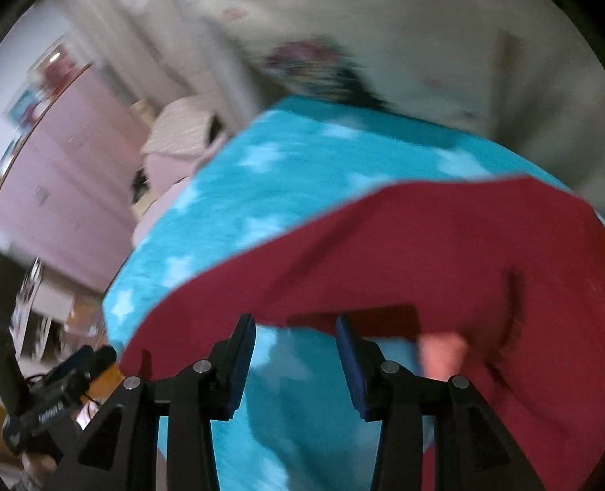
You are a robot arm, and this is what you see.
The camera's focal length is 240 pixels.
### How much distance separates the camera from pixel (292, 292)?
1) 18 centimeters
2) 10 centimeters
1)

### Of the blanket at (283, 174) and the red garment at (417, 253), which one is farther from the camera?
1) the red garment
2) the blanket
2)

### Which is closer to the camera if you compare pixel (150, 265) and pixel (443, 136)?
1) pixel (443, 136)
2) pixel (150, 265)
1)

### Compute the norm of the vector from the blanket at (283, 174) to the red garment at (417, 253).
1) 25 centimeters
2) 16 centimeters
2)

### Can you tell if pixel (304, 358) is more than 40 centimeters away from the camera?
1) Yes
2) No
2)

